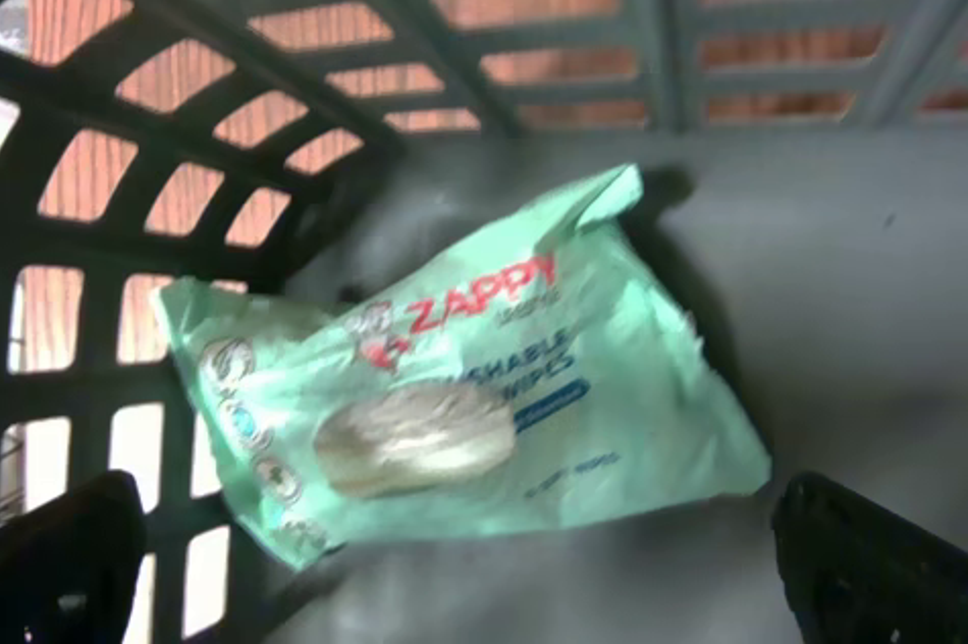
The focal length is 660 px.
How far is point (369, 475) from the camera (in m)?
0.142
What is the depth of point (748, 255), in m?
0.146
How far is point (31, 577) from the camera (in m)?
0.075
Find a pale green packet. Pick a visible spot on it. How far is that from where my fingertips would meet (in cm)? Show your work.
Where the fingertips would meet: pixel (446, 512), depth ~ 9.5 cm
Pale green packet: pixel (536, 314), depth ~ 12.9 cm
Forward = object depth - fingertip depth = 12.9 - 9.5 = 3.4 cm
Right of the fingertips ~ 1.7 cm
Down from the fingertips ~ -2.7 cm
Distance = sqrt(forward**2 + right**2 + down**2) = sqrt(3.4**2 + 1.7**2 + (-2.7)**2) = 4.7 cm
